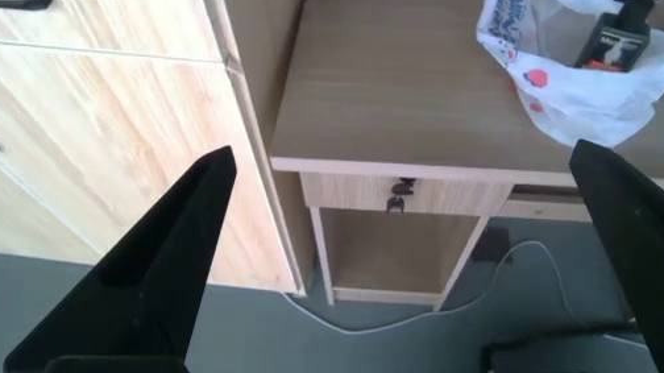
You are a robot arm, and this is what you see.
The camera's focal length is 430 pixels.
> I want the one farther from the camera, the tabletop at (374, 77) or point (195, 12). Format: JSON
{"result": "tabletop at (374, 77)"}
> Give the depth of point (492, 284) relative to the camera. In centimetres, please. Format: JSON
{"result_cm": 117}
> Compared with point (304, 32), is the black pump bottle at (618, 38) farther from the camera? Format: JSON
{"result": false}
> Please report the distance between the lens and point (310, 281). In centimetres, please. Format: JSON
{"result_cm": 118}
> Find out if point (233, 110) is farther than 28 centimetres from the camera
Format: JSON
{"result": true}
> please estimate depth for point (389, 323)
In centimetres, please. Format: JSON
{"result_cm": 113}
